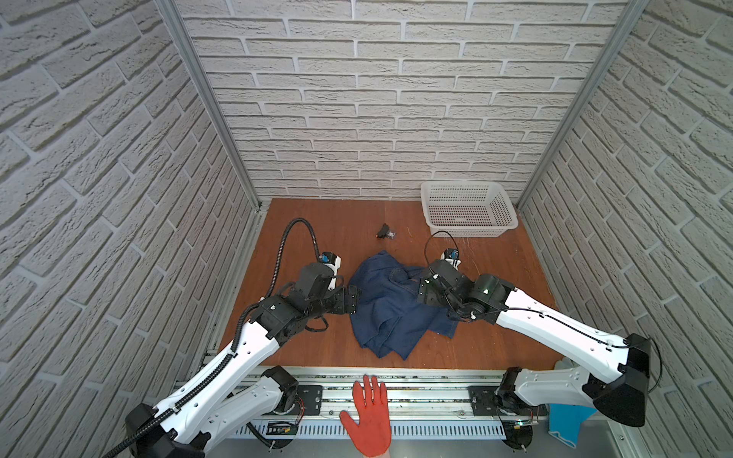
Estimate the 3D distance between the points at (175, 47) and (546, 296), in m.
1.39
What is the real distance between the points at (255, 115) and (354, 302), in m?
0.75
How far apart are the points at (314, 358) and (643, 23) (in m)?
1.28
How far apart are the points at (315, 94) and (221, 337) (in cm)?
83.5
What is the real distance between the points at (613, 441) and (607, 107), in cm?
92.6
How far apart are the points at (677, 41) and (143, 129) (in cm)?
124.1
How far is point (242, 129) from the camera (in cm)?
100.1
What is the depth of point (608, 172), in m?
0.81
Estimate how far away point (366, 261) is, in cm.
91.1
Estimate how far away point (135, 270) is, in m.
0.64
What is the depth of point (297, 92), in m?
0.91
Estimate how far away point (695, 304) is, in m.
0.58
